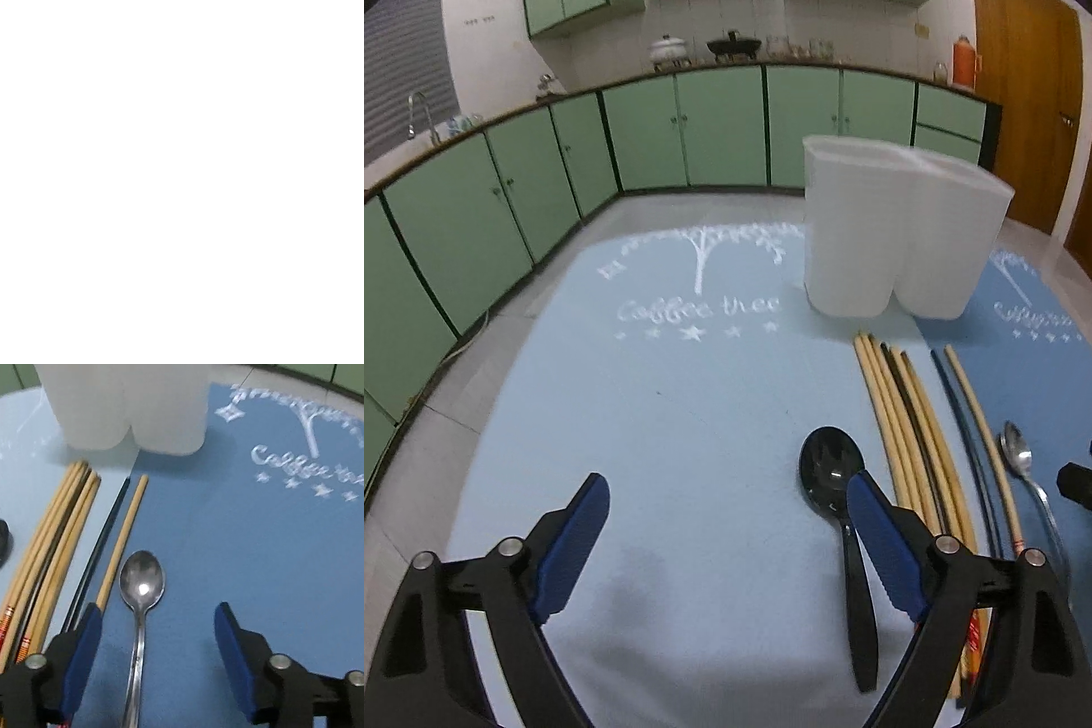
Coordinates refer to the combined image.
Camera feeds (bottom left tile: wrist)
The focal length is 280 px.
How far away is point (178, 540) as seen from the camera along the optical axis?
0.19m

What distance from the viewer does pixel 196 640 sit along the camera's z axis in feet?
0.51

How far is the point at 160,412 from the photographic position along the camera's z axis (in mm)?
201

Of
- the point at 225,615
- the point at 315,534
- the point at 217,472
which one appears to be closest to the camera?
the point at 225,615

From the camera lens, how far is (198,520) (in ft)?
0.66

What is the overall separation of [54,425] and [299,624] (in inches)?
12.48

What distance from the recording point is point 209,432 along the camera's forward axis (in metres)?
0.25

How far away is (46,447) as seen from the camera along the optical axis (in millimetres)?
254

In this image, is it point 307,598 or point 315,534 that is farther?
point 315,534

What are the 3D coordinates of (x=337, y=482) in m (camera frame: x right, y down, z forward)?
(0.145, -0.058, 0.220)

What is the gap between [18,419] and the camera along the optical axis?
29.4 centimetres

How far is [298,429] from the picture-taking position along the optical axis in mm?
259

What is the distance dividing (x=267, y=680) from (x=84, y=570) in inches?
5.61

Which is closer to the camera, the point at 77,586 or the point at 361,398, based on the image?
the point at 77,586

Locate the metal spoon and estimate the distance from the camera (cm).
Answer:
[142, 590], 16.5 cm

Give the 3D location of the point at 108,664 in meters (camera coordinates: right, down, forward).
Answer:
(-0.042, 0.070, 0.147)

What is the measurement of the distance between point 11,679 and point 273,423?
0.30 metres

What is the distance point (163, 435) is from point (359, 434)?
24.0cm
